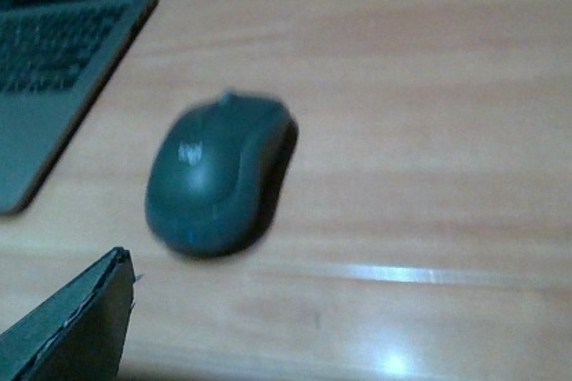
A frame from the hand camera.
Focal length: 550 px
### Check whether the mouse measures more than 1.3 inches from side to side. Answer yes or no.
Yes

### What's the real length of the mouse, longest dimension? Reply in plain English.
The length of the mouse is about 3.3 inches.

